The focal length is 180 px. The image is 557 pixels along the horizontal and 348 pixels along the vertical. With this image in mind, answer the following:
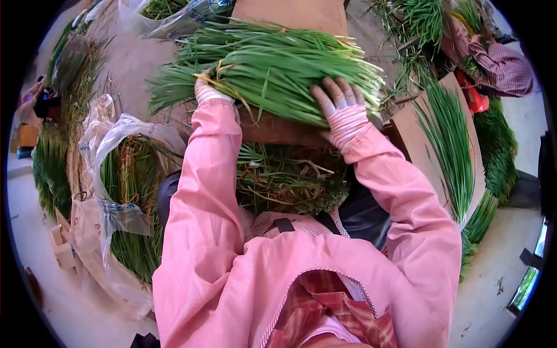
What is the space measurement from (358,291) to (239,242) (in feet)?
0.66

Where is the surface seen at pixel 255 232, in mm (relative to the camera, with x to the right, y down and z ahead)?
(-64, 141, 430)

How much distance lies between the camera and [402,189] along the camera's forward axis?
0.25 meters

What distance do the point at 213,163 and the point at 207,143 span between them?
0.04 meters

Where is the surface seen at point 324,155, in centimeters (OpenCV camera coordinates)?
(14.1, -6.6, 56.0)

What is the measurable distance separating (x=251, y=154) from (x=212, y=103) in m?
0.31

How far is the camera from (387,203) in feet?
0.99

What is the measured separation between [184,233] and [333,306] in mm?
213

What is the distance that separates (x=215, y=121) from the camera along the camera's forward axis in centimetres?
29.0

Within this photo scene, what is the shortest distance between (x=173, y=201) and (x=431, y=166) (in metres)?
0.63

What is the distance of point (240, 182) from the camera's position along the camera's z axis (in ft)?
1.97

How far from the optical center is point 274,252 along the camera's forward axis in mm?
237

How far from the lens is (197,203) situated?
26.2cm

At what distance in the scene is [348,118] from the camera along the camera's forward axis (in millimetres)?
304

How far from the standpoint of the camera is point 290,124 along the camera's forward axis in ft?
1.28

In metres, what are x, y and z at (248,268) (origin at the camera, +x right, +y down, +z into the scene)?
(-0.037, 0.106, 0.184)

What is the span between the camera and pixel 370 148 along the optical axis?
28.4 centimetres
